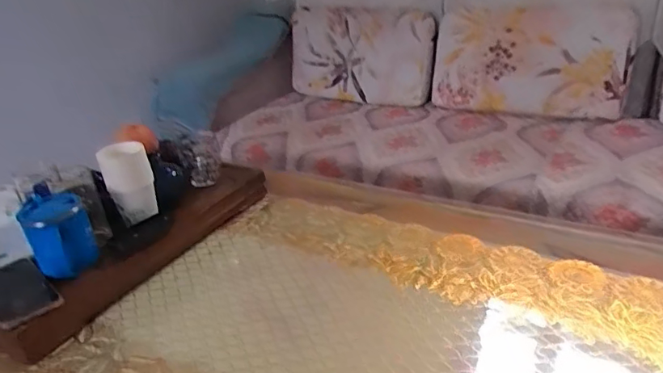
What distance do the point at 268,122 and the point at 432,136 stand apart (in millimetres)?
558

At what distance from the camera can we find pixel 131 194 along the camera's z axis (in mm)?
821

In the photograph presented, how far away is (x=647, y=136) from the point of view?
1379mm

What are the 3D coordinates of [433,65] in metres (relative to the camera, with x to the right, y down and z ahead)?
(0.333, -0.394, 1.660)

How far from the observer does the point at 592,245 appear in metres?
0.847

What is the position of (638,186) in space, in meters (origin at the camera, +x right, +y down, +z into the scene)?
(0.705, 0.001, 1.171)

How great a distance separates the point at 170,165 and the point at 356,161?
0.666 metres

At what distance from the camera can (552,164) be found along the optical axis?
4.258 ft

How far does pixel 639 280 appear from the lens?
2.416ft

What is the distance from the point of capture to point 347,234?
0.910 m

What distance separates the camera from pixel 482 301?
0.720 metres

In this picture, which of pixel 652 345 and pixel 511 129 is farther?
pixel 511 129

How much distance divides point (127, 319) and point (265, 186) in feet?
1.335

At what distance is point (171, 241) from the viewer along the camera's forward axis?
2.775 ft

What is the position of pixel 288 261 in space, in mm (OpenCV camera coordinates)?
(-72, 125, 851)

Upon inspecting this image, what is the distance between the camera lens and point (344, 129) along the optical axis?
167.8 cm

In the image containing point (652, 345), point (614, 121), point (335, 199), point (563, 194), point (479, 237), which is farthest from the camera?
point (614, 121)

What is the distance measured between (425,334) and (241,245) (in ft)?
1.262

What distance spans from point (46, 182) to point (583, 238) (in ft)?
2.969

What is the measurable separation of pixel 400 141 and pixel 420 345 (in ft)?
3.251

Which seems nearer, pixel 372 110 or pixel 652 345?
pixel 652 345

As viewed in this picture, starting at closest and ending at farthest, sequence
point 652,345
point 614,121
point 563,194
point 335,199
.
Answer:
1. point 652,345
2. point 335,199
3. point 563,194
4. point 614,121
